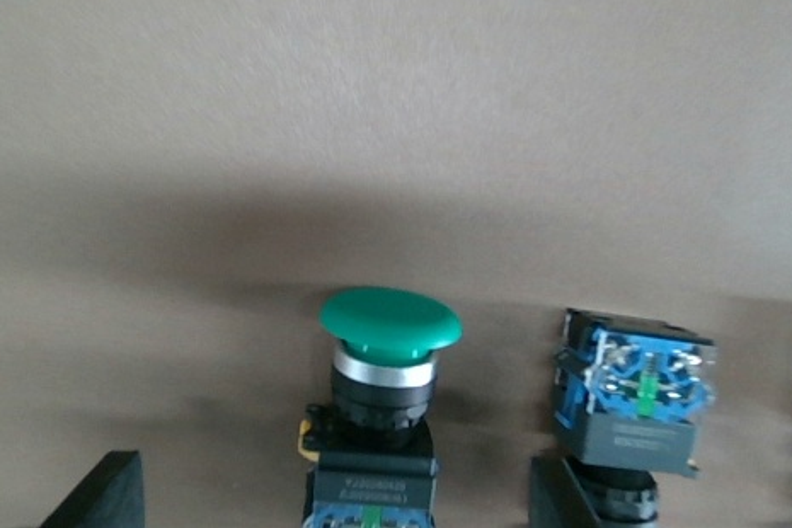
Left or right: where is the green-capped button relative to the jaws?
right
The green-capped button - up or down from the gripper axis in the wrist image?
up
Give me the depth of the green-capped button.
about 17.2 cm
